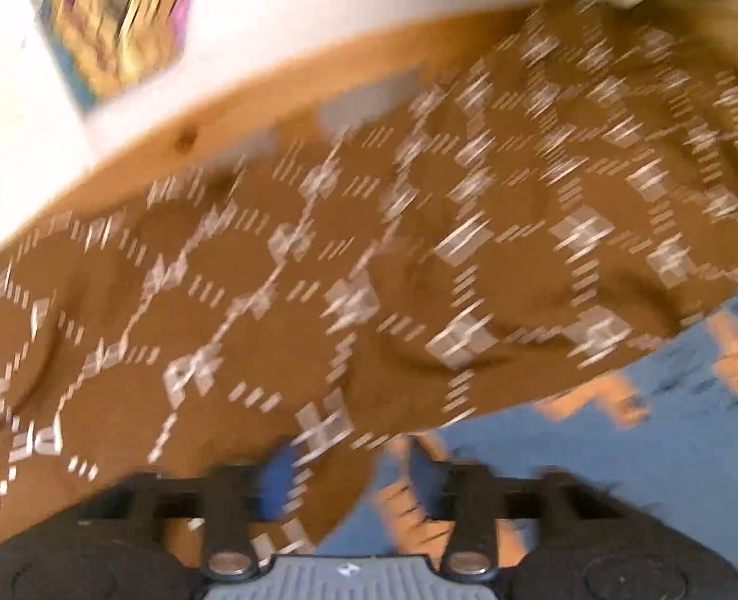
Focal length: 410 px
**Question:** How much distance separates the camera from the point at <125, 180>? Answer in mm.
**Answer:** Estimated at 348 millimeters.

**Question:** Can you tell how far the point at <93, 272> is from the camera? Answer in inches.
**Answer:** I'd say 10 inches.

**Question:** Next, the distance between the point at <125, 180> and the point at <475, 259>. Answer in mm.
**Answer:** Somewhere around 338 millimeters.

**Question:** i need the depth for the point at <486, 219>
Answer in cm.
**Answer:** 27 centimeters, roughly.

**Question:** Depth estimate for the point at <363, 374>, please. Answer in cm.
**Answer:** I'd say 23 centimeters.

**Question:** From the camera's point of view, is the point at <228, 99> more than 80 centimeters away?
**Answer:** no

